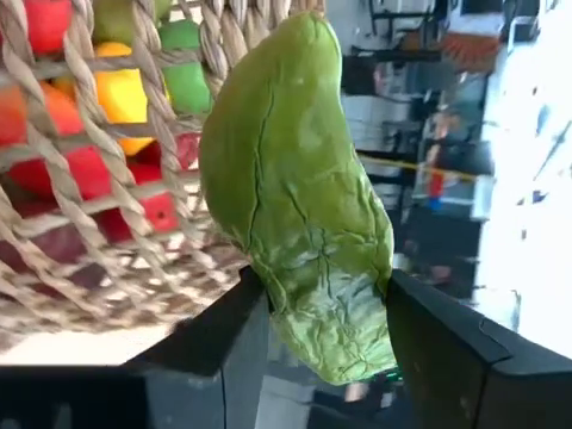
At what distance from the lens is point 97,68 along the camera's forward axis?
128 mm

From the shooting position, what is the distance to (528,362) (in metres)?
0.057

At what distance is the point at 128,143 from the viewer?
14.8cm

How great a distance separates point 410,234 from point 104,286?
10.966ft

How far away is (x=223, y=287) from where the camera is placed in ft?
0.741

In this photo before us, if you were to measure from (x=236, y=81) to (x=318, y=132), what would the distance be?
0.021 metres

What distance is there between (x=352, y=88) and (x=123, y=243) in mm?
4305

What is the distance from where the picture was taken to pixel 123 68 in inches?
5.15

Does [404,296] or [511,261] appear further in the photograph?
[511,261]

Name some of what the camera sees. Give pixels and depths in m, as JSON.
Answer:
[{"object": "basket", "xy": [25, 203], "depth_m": 0.148}]

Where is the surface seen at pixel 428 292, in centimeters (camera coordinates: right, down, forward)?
(3.3, 1.8, 8.7)

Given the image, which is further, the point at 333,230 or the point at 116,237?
the point at 116,237

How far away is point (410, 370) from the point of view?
8.8 cm

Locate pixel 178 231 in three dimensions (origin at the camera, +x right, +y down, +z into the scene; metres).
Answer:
(-0.047, 0.008, 0.170)

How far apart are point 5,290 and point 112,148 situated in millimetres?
92

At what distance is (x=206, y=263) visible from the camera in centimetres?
19.7

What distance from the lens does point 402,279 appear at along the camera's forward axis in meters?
0.097

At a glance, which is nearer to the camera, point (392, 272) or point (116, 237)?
point (392, 272)
